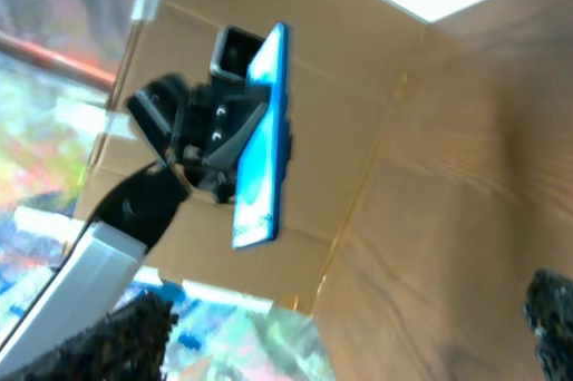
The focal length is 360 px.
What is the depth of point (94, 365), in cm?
7.0
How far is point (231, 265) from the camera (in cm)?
90.7
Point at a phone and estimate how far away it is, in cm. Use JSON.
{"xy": [266, 150], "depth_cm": 24.0}
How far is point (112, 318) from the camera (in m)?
0.078
